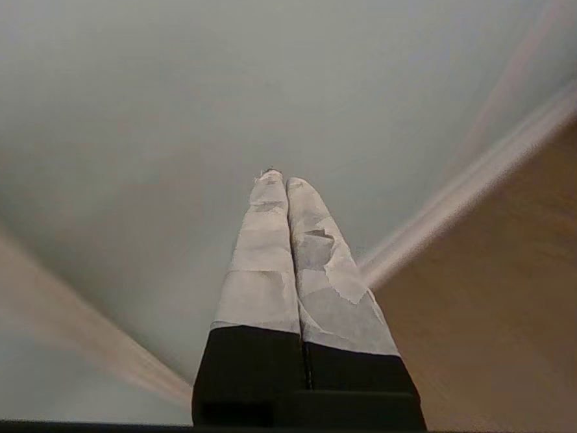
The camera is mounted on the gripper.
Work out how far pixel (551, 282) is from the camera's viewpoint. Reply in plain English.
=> The range from the camera to pixel (551, 282) is 80.1 centimetres.
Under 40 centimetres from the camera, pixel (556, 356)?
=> No.
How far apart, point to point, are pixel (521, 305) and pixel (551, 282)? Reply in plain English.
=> In the real scene, pixel (521, 305) and pixel (551, 282) are separated by 6.7 centimetres, point to point.
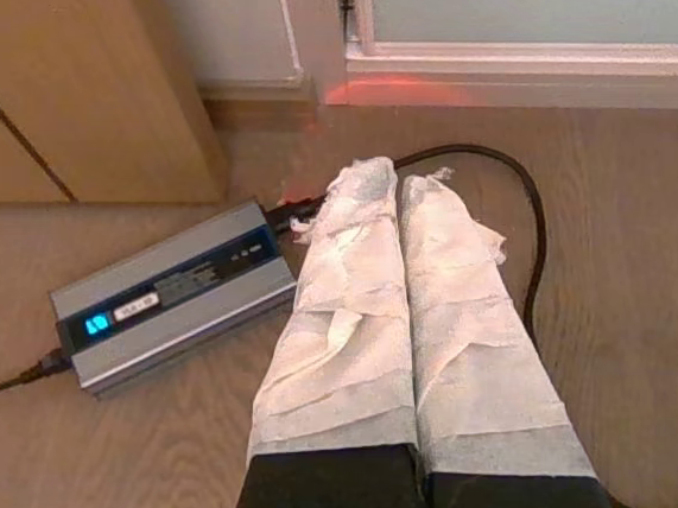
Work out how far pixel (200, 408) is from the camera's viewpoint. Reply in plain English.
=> The range from the camera to pixel (200, 408) is 72.7 centimetres.
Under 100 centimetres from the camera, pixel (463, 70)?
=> Yes.
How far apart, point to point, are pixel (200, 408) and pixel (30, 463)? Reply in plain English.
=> In the real scene, pixel (200, 408) and pixel (30, 463) are separated by 16.5 centimetres, point to point.
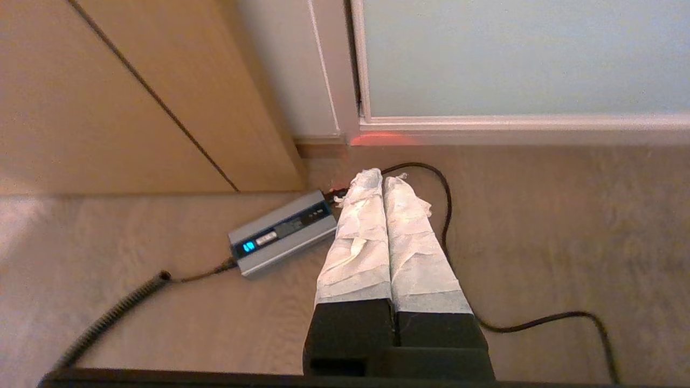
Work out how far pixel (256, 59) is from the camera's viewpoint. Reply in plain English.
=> The range from the camera to pixel (256, 59) is 49.4 centimetres.
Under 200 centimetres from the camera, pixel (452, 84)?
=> Yes.
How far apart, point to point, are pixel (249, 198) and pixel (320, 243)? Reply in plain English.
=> In the real scene, pixel (249, 198) and pixel (320, 243) are separated by 20.9 centimetres, point to point.
